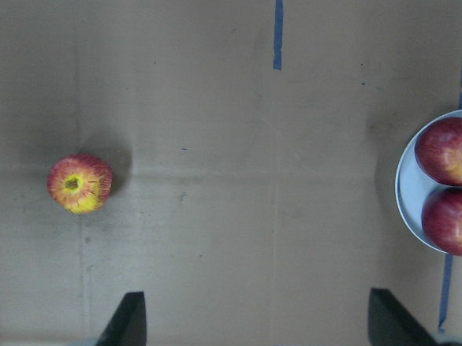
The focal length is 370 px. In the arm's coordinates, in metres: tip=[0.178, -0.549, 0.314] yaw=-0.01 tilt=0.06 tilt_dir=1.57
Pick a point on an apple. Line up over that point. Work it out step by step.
Apple: pixel (80, 179)
Going straight down, the gripper lands at: (238, 200)
Offset right in the image ≈ -0.176 m
Offset up in the image ≈ 0.036 m
Image right, in the arm's axes = (cos(yaw), sin(yaw)) = (cos(-0.01), sin(-0.01)) = (1.000, -0.010)
Image up, in the arm's axes = (-sin(yaw), cos(yaw)) = (0.010, 1.000)
Move = offset right × image right + offset up × image up = -0.176 × (1.000, -0.010) + 0.036 × (0.010, 1.000) = (-0.176, 0.038) m
Goal = tip + move = (0.178, -0.549) + (-0.176, 0.038) = (0.002, -0.511) m
Distance to move = √((-0.176)² + 0.038²) = 0.180 m
Lined up before the move (within 0.02 m)? 0.180 ≥ 0.02, so no
